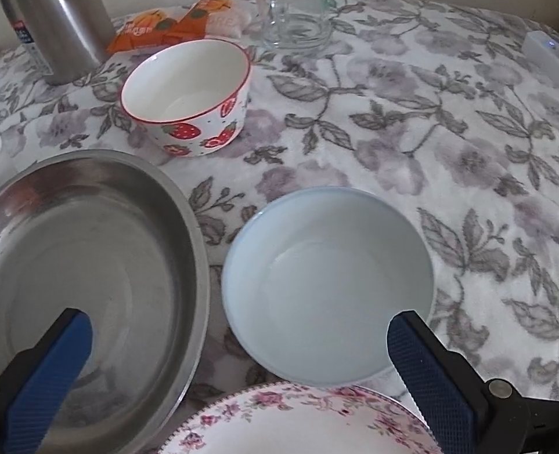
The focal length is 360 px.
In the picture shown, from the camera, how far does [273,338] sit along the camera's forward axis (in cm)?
20.4

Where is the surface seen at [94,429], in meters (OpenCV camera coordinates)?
(-0.110, 0.128, 0.173)

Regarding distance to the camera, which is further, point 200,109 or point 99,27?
point 99,27

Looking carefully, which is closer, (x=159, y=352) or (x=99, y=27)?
(x=159, y=352)

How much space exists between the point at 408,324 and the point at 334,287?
123 millimetres

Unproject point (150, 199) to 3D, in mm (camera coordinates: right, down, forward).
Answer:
(-87, -18, 228)

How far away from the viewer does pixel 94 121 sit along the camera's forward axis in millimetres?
336

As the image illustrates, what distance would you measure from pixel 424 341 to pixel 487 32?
48.3 centimetres

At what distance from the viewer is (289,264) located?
225 millimetres

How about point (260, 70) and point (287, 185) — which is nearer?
point (287, 185)

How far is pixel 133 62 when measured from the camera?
39.5cm

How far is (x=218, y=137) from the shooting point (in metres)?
0.282

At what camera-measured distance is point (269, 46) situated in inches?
14.49

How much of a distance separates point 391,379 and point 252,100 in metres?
0.273

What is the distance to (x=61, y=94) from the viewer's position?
383 millimetres

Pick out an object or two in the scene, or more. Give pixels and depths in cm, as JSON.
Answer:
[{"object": "tablecloth", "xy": [491, 146], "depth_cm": 28.3}, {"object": "pale blue bowl", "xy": [326, 280], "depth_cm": 22.1}]

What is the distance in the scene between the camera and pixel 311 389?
0.611 feet

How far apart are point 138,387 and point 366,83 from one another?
0.328 meters
